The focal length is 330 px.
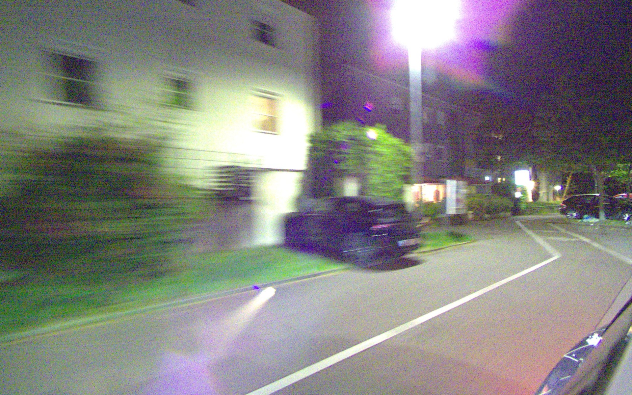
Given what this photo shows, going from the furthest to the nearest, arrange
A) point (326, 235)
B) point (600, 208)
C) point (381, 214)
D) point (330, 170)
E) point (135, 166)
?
point (600, 208)
point (330, 170)
point (326, 235)
point (381, 214)
point (135, 166)

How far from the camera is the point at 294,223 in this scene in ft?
28.8

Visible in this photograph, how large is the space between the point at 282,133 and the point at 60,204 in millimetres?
7572

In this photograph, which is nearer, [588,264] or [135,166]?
[135,166]

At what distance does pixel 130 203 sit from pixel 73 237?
745mm

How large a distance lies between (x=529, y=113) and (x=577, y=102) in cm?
918

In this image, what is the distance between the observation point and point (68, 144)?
14.7ft

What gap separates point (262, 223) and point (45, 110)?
5165 mm

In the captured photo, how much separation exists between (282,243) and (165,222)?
16.8 ft

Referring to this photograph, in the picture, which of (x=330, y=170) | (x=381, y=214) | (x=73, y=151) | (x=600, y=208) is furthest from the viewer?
(x=600, y=208)

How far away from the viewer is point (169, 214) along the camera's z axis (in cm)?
476

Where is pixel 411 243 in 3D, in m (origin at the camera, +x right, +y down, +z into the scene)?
(2.17, 1.04, 7.06)

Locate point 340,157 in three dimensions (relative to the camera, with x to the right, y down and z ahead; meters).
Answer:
(0.92, -1.11, 10.37)

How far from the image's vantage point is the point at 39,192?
422 centimetres

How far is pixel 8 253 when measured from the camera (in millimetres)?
3814

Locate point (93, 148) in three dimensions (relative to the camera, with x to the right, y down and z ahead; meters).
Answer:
(-3.00, -0.59, 4.49)

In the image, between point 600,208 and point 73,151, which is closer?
point 73,151

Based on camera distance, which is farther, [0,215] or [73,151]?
[73,151]

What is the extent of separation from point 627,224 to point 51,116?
77.9 ft

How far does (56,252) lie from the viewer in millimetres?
3841

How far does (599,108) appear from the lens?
55.3ft

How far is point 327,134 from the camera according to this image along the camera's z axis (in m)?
11.2

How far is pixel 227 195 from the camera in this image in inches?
311
